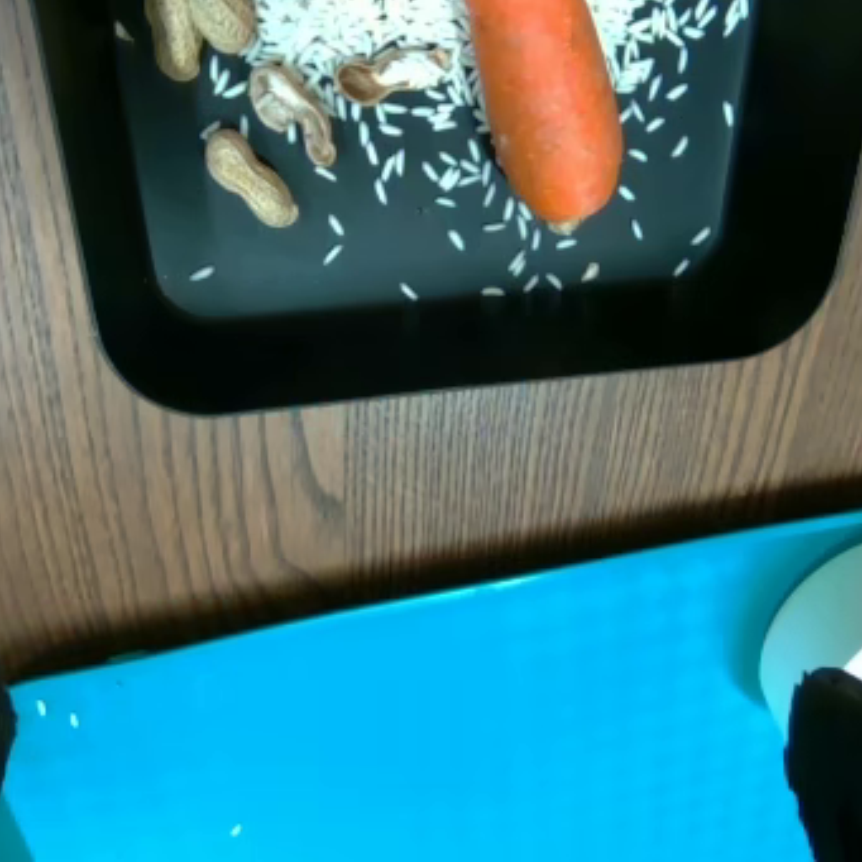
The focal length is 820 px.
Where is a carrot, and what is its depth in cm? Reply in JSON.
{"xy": [542, 61], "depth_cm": 18.6}
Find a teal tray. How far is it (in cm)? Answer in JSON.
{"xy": [519, 719], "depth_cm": 32.3}
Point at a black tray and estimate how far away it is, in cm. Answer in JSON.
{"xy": [307, 332], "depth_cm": 22.9}
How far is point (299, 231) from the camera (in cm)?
22.0
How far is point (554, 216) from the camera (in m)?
0.21
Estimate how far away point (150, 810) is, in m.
0.31
